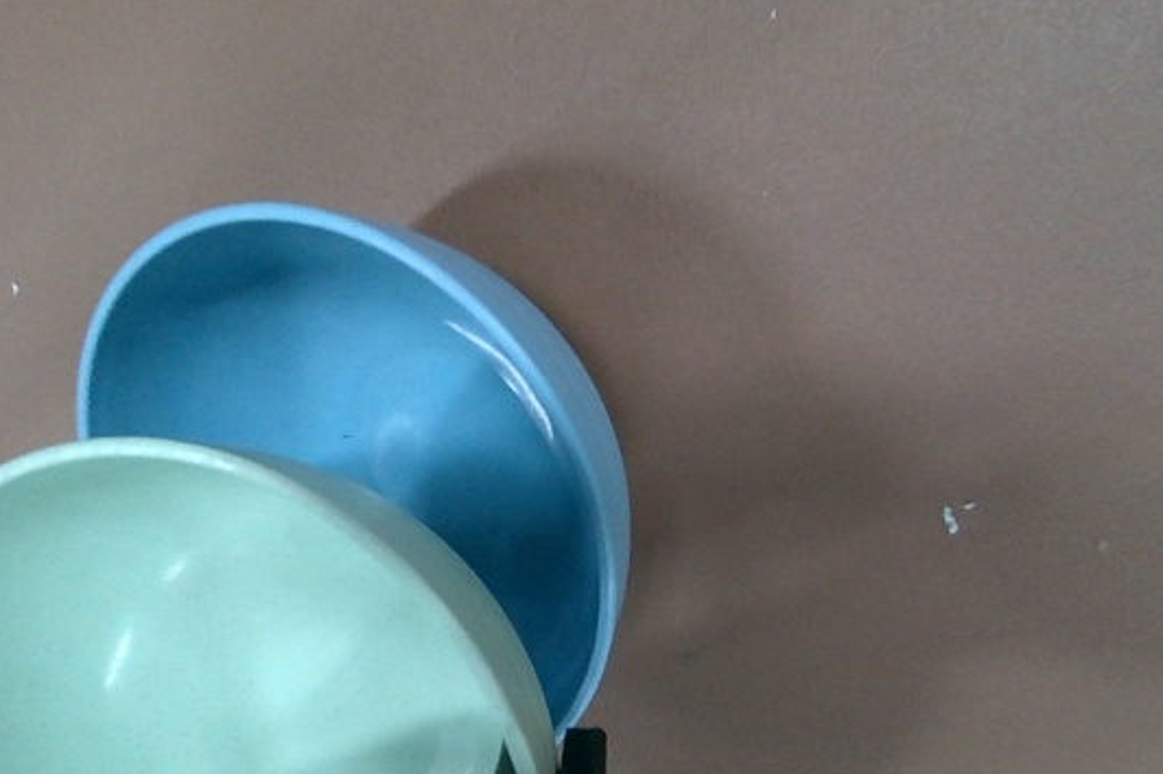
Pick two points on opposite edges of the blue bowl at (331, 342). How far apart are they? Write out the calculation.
True size ≈ 11.4 cm
Edge pixels: (132, 257), (625, 565)
Size in the image = sqrt((625 - 132)^2 + (565 - 257)^2) = 581 px
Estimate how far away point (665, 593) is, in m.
0.209
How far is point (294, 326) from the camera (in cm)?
20.0
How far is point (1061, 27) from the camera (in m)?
0.149
